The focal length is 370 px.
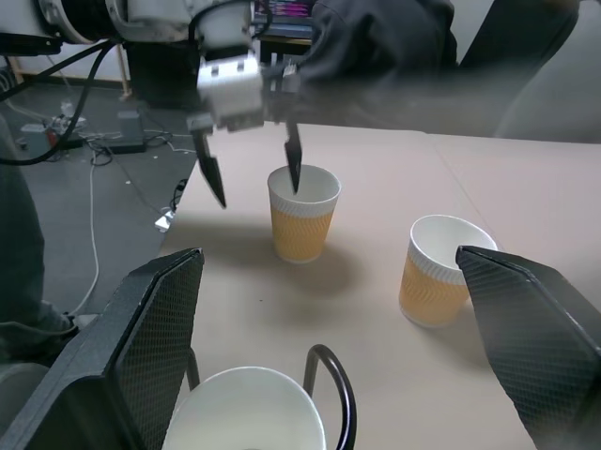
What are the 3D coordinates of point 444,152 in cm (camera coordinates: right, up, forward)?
(26.0, 12.7, 64.3)

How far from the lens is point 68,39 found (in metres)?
0.337

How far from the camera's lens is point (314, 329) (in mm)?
331

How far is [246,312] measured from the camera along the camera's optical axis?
340 mm

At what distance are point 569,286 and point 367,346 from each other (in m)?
0.265

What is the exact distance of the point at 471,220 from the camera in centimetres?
47.7

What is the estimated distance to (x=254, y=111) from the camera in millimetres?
302

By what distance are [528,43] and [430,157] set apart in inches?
19.02

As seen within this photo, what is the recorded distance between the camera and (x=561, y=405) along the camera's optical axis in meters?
0.065

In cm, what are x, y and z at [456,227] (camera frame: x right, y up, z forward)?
(14.5, -0.2, 33.1)

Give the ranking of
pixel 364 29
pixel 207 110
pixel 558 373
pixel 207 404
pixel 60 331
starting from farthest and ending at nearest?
1. pixel 60 331
2. pixel 364 29
3. pixel 207 110
4. pixel 207 404
5. pixel 558 373

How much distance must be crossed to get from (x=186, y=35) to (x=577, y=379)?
0.357m

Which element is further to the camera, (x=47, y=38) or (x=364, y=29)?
(x=364, y=29)

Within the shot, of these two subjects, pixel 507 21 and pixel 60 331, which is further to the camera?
pixel 60 331

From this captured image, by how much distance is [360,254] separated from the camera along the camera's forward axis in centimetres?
41.3

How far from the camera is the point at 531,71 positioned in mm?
864

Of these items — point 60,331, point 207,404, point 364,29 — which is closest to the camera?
point 207,404

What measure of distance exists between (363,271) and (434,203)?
178mm

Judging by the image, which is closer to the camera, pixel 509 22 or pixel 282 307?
pixel 282 307

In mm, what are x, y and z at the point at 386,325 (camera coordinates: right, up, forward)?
(83, -93, 340)

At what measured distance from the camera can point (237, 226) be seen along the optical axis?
0.435m

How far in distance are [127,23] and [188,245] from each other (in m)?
0.217
